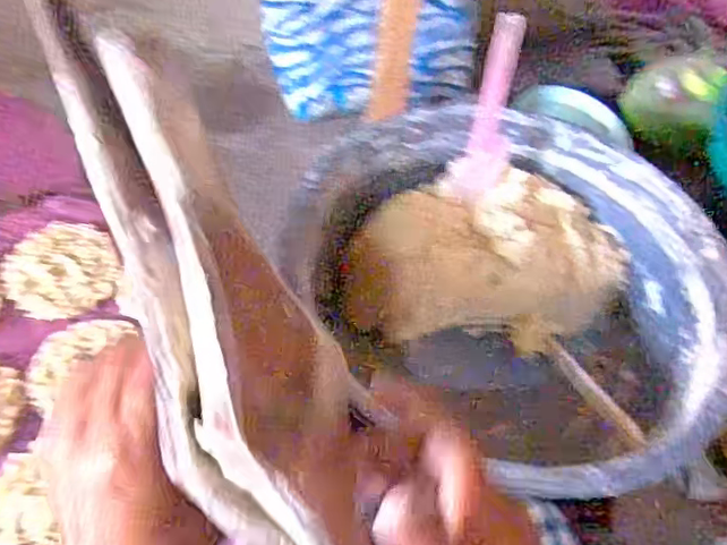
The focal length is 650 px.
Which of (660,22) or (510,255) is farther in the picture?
(660,22)

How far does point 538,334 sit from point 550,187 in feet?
0.533

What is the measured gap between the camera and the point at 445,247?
706 millimetres

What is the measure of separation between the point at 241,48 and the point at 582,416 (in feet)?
2.248

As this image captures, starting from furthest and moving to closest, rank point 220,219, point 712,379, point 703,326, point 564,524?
point 703,326
point 712,379
point 564,524
point 220,219

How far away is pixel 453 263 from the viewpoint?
0.708 metres

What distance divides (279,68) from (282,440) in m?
0.741

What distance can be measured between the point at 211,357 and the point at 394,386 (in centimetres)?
51.7

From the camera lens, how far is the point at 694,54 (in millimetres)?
901

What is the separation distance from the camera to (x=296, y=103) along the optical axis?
877 mm

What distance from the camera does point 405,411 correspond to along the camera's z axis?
0.718 metres

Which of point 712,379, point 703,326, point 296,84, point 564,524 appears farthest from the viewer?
point 296,84

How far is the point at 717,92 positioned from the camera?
88.1cm

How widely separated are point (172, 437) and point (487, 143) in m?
0.513

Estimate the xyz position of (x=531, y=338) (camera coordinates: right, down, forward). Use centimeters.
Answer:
(18.6, 7.2, 71.0)

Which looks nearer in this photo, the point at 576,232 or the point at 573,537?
the point at 573,537

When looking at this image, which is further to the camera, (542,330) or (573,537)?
(542,330)

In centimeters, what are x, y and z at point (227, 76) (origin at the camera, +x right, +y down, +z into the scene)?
(-19.9, -28.9, 94.6)

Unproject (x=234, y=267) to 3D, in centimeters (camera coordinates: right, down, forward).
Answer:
(-4.4, -0.2, 22.4)

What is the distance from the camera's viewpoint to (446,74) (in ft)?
2.908

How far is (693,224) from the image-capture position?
62.2 centimetres

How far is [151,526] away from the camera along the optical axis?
0.232 meters

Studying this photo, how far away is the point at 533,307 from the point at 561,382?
0.085 m
